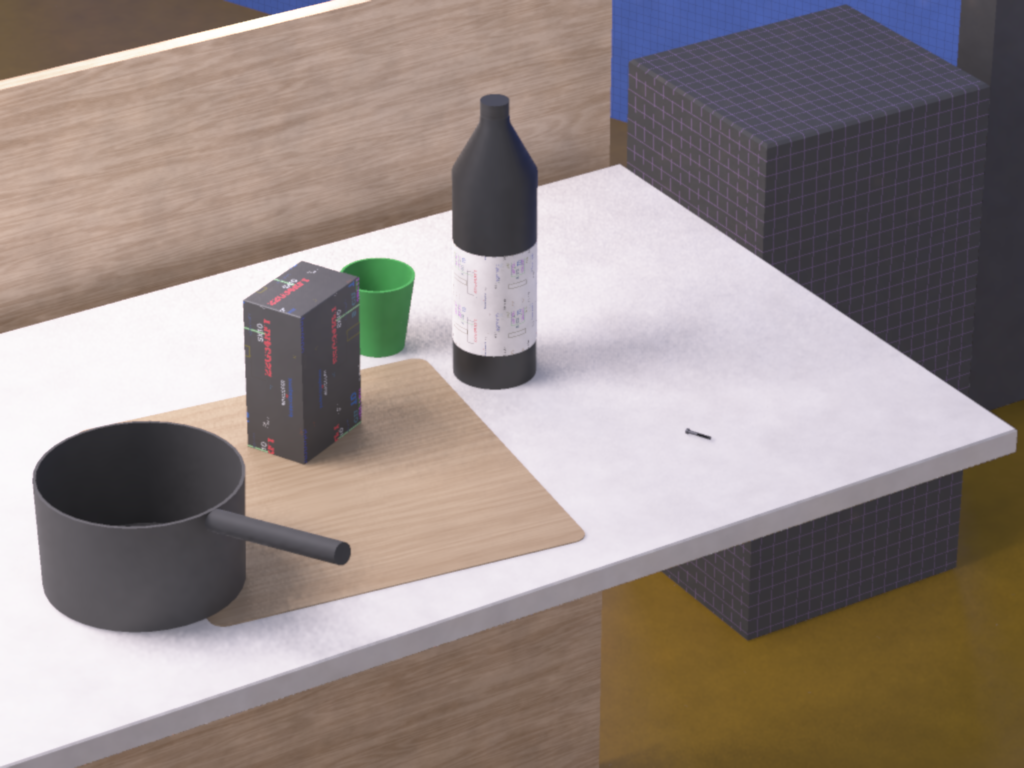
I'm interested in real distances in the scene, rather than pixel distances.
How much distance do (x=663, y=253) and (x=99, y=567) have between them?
37.63 inches

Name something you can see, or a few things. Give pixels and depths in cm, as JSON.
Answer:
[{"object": "pot", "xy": [154, 557], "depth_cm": 347.9}, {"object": "cup", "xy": [383, 304], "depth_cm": 394.9}]

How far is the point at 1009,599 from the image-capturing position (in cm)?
523.7

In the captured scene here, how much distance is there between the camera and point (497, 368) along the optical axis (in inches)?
154.25

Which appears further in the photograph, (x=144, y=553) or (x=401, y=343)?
(x=401, y=343)

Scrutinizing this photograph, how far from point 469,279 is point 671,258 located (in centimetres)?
38.7

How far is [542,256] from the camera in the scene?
419.7 cm

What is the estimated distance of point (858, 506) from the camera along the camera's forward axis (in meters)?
5.14

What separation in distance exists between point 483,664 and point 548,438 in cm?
88.8

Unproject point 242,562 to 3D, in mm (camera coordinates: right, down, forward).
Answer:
(-255, 169, 3572)

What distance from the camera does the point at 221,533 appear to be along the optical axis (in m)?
3.48

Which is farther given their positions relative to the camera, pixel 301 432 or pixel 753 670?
pixel 753 670

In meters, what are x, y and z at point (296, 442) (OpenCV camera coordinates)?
(-0.216, 0.059, 3.781)

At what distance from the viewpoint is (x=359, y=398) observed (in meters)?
3.85

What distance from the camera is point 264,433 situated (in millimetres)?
3800

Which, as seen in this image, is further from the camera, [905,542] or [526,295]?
[905,542]

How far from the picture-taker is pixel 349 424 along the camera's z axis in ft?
12.61

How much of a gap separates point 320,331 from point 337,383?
0.08 meters
